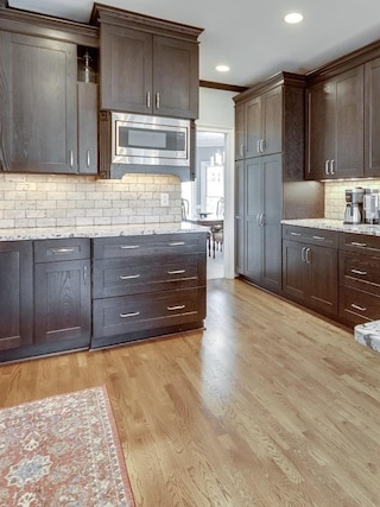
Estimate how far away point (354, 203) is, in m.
4.117
